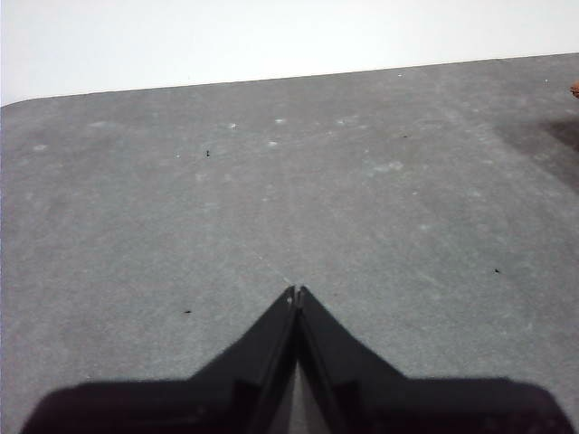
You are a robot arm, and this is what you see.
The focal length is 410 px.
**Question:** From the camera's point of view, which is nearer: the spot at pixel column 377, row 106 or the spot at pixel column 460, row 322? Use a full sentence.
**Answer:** When the spot at pixel column 377, row 106 and the spot at pixel column 460, row 322 are compared by distance to the camera, the closer is the spot at pixel column 460, row 322.

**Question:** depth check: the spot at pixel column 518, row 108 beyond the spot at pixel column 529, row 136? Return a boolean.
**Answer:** True

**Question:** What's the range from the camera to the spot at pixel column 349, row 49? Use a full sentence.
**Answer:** The camera's distance to the spot at pixel column 349, row 49 comes out to 0.686 m.

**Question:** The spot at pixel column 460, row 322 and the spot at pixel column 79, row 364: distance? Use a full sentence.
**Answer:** Taking depth into account, the spot at pixel column 460, row 322 and the spot at pixel column 79, row 364 are 0.232 m apart.

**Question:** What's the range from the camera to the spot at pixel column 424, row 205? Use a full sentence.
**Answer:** Looking through the camera, the spot at pixel column 424, row 205 is about 0.367 m away.

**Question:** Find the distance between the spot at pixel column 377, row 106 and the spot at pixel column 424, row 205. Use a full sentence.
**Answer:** Going straight from the spot at pixel column 377, row 106 to the spot at pixel column 424, row 205 covers 0.251 m.

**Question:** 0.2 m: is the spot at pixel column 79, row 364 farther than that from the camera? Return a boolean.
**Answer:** True

